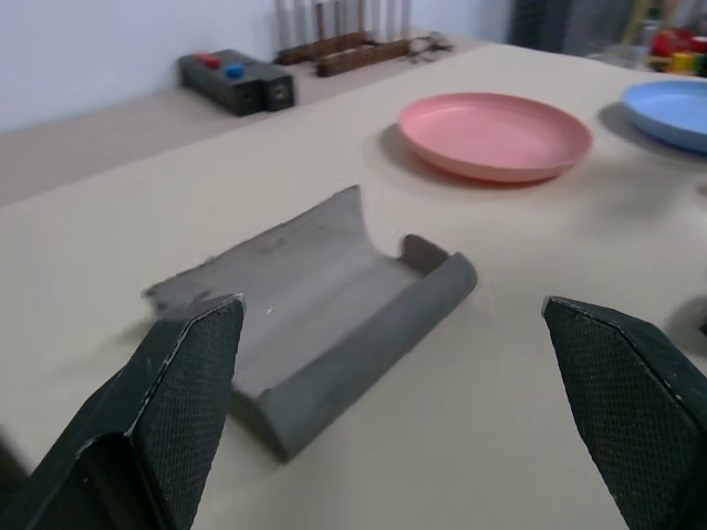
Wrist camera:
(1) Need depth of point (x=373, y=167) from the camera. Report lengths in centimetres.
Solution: Approx. 41.9 cm.
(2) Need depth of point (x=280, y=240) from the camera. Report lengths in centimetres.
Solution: Approx. 27.5 cm.
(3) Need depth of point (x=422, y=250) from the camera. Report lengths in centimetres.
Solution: Approx. 28.4 cm.
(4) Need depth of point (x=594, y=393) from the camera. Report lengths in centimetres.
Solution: Approx. 8.1 cm.
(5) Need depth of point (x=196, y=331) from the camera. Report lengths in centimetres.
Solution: Approx. 7.6 cm.
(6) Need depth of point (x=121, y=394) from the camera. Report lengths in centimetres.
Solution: Approx. 6.1 cm.
